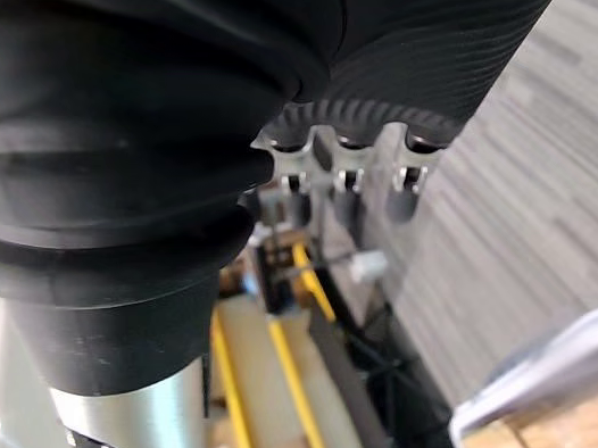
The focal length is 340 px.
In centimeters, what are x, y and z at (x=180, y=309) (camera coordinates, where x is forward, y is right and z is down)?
(7.0, -2.4, 1.8)

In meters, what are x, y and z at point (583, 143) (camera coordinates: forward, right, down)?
(0.711, 0.582, -0.162)

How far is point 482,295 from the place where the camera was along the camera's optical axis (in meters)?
1.11

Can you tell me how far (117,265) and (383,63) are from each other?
66 mm

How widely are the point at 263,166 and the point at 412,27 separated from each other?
3.8 cm

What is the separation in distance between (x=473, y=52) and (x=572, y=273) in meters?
0.96

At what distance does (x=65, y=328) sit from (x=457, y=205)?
1.19 meters

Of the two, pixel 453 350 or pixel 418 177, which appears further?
pixel 453 350

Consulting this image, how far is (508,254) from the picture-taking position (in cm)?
96.7

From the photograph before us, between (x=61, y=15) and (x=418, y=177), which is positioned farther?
(x=418, y=177)

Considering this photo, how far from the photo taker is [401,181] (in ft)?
0.48

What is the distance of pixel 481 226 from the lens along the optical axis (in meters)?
1.03

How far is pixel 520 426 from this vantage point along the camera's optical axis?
1.171 feet

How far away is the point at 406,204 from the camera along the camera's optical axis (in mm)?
157

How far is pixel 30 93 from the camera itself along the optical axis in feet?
0.14

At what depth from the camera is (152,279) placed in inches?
2.38

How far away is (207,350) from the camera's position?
10.0cm

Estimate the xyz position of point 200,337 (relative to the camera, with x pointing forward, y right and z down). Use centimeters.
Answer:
(8.9, -2.6, 3.0)

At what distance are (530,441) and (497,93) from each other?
804 mm

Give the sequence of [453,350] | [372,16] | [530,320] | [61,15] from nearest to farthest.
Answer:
[61,15] → [372,16] → [530,320] → [453,350]

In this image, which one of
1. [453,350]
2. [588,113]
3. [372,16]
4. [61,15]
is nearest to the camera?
[61,15]

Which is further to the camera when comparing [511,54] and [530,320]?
[530,320]

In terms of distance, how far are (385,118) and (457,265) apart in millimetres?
1231
